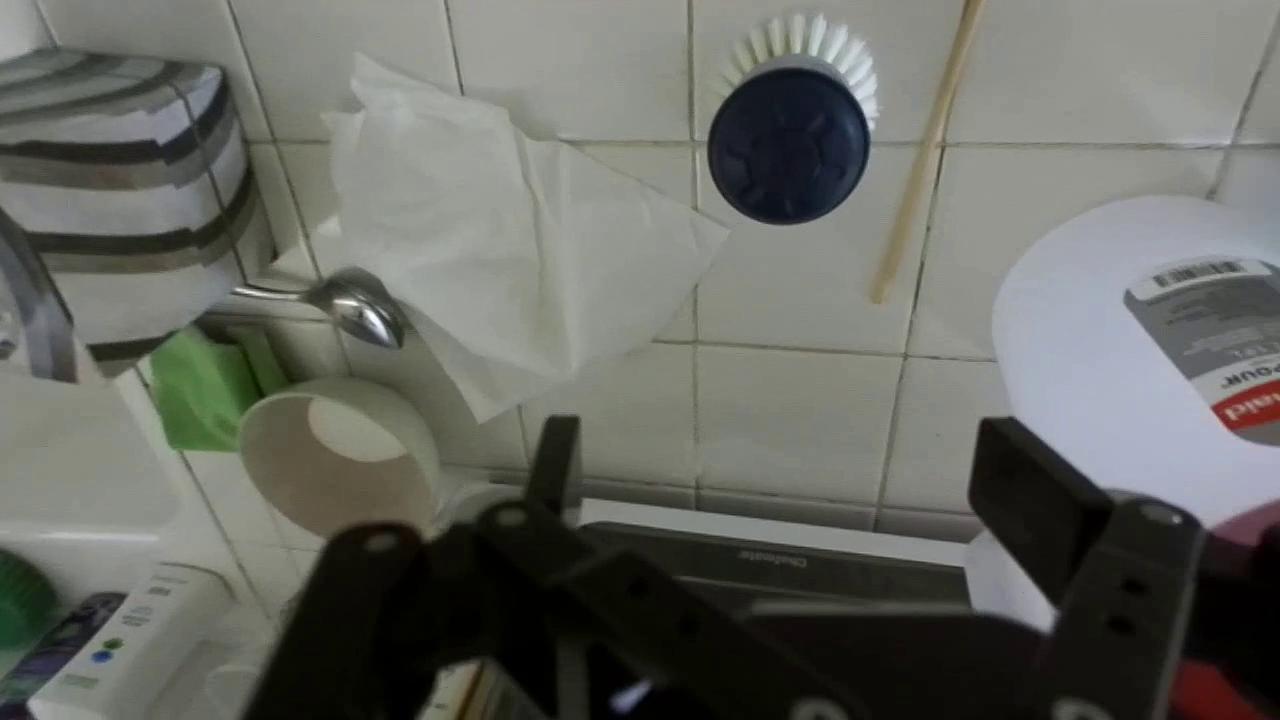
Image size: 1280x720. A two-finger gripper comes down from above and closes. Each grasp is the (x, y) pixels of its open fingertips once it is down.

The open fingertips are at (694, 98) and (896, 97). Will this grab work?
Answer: Yes

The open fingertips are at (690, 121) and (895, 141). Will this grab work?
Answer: Yes

